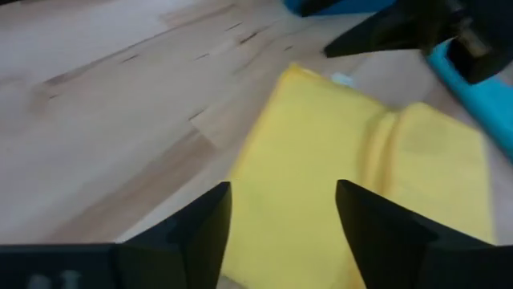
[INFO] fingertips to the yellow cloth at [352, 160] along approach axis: 0.099 meters
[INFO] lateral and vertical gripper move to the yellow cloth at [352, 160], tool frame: right 0.066 meters; down 0.027 meters
